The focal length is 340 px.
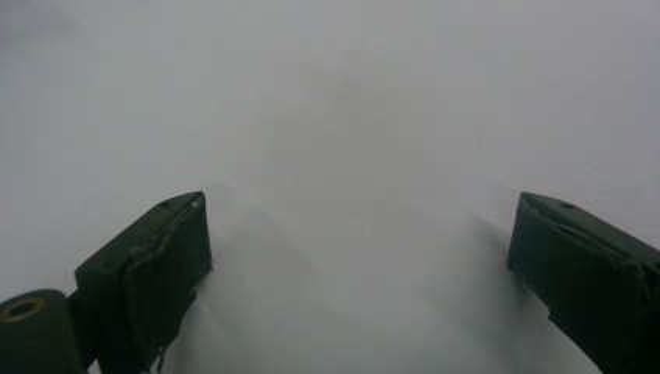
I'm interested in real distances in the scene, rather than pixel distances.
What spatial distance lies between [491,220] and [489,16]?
0.317 feet

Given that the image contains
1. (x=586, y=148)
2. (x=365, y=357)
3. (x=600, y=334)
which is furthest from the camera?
(x=586, y=148)

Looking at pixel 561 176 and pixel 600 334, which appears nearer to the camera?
pixel 600 334

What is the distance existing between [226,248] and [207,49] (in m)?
0.092

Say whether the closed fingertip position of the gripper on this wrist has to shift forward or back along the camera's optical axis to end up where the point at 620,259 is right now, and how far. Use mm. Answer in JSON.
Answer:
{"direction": "back", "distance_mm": 55}

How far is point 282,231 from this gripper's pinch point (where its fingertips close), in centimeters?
2.6

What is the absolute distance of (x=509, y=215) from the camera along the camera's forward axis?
4.64 inches

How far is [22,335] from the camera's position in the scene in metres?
0.051

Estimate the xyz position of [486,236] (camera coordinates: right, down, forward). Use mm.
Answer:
(54, 17, 115)

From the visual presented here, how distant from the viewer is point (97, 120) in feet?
0.436

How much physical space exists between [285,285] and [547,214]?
0.246 feet

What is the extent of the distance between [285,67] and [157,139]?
5.9cm

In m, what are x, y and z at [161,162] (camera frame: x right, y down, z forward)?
(-0.063, -0.009, 0.126)

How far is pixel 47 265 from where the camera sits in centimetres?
10.6

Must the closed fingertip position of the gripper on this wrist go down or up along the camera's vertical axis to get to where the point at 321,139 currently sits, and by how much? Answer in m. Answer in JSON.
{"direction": "up", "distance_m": 0.025}

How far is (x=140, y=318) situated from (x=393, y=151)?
0.314ft

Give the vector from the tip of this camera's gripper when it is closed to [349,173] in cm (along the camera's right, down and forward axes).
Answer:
(-0.2, -1.1, 1.2)

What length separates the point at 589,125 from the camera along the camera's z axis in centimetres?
13.2

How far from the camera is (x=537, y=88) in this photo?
140mm

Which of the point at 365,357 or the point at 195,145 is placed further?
the point at 195,145

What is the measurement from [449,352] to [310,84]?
0.109 m

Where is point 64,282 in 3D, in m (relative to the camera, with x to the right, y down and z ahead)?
(-0.074, 0.027, 0.094)

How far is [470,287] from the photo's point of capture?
0.108 m

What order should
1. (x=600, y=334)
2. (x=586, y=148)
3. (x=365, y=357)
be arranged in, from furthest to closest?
(x=586, y=148) > (x=365, y=357) > (x=600, y=334)

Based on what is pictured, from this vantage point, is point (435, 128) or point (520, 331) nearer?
point (520, 331)

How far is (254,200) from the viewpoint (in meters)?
0.120

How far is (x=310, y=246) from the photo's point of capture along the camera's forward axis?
4.45 inches
